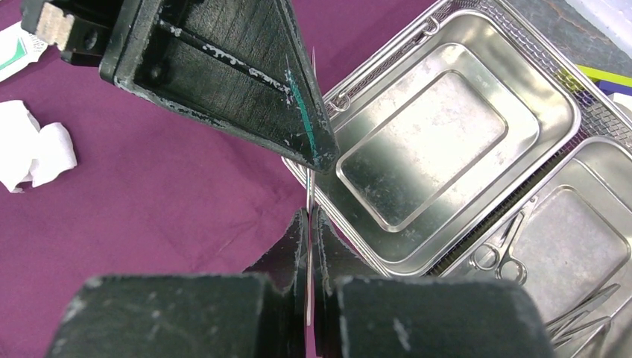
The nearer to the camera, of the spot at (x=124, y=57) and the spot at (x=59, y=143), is the spot at (x=124, y=57).
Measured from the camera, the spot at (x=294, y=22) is 113 millimeters away.
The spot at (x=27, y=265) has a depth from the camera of 322 millimeters.
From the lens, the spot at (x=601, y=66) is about 355 millimeters away.
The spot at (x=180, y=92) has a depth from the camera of 115 millimeters.
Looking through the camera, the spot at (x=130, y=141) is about 341 millimeters away.
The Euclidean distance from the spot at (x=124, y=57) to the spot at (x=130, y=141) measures 280 millimeters.
